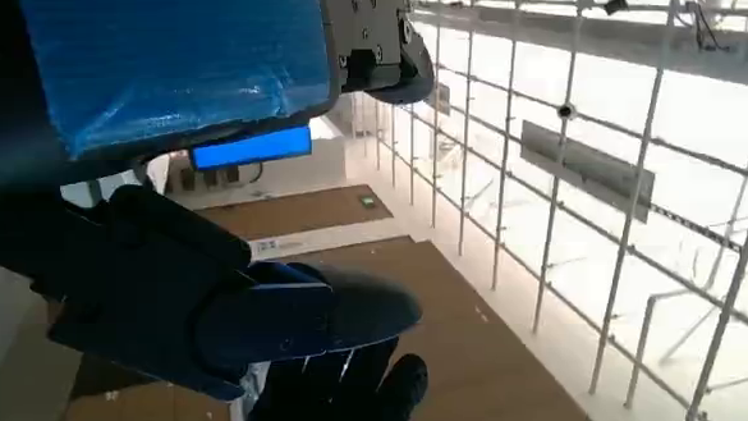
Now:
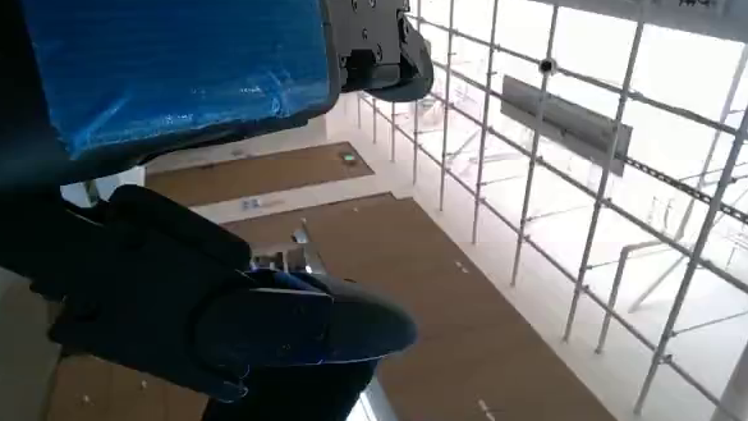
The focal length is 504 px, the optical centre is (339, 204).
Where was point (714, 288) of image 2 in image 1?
[747, 342]
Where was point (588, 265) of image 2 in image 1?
[613, 314]
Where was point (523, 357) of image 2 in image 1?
[546, 411]
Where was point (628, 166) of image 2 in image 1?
[652, 213]
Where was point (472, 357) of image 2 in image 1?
[492, 409]
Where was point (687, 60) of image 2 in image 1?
[709, 106]
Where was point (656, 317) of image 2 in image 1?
[687, 371]
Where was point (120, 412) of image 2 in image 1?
out of view
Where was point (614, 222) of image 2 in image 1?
[639, 269]
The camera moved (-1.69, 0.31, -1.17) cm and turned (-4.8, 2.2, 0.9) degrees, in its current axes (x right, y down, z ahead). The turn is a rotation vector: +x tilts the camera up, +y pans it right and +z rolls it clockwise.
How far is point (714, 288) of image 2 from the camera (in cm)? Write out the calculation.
In image 1: (747, 342)
Lens distortion: small
Without the rotation = (747, 342) rotated by (4.8, -2.2, -0.9) degrees = (711, 288)
Disparity in x = 711 - 714 = -3 px, too small to triangulate
Estimated depth ≈ 255.4 cm
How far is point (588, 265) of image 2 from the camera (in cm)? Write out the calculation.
In image 1: (613, 314)
Lens distortion: small
Without the rotation = (613, 314) rotated by (4.8, -2.2, -0.9) degrees = (586, 265)
Disparity in x = 586 - 588 = -2 px, too small to triangulate
Estimated depth ≈ 313.0 cm
